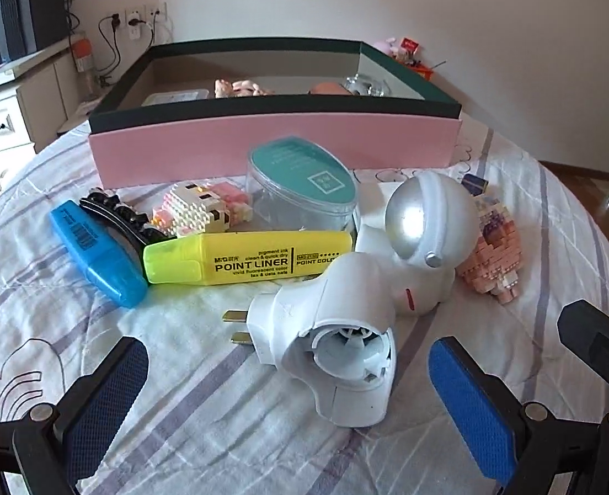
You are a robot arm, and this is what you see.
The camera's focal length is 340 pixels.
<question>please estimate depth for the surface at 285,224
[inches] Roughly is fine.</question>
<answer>7</answer>
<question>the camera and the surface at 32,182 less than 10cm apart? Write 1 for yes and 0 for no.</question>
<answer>0</answer>
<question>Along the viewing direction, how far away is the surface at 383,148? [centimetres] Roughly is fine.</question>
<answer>24</answer>
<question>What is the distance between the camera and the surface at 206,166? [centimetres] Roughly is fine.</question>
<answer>22</answer>
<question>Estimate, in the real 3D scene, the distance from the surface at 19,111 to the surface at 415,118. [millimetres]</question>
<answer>1031</answer>
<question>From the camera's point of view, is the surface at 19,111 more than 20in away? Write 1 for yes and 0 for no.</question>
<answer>1</answer>
